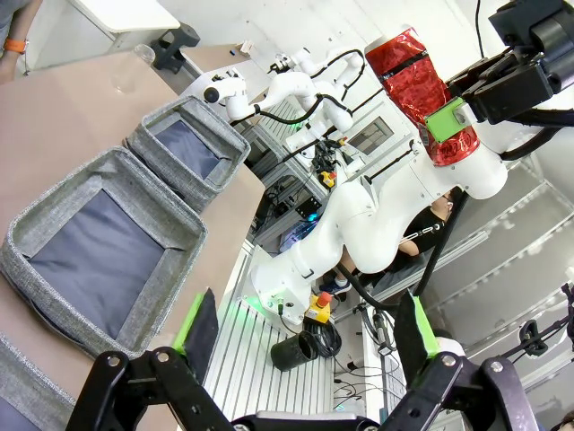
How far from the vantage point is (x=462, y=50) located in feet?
9.074

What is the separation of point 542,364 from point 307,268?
199.5 cm

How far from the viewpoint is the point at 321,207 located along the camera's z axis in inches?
79.71

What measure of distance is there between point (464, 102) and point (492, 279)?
3.110 meters

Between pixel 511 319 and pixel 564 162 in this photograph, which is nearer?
pixel 511 319

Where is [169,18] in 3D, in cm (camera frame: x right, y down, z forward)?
(-53.7, -89.5, 118.3)

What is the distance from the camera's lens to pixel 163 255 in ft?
1.732

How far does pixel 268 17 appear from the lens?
277.6 cm

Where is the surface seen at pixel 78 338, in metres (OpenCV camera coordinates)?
(-0.251, 0.139, 0.309)

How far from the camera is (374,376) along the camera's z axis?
923 millimetres

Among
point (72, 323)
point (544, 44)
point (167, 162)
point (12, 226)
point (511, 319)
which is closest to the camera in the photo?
point (544, 44)

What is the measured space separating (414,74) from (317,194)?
168.5 centimetres

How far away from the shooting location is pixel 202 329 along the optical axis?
12.3 cm

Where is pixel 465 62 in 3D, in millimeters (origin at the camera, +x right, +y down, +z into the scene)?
(1853, -1673, 2829)

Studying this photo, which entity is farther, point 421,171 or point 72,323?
point 421,171

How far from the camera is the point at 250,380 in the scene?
70.6cm

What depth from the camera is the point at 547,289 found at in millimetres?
2150

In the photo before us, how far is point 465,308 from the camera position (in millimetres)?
2715

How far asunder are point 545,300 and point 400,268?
54.06 inches

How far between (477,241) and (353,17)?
2.631 m

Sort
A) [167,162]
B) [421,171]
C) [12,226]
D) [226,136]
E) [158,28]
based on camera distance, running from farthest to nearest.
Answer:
[158,28], [226,136], [421,171], [167,162], [12,226]

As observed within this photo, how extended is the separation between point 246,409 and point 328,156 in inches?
73.69

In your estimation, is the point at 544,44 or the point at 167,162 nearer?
the point at 544,44
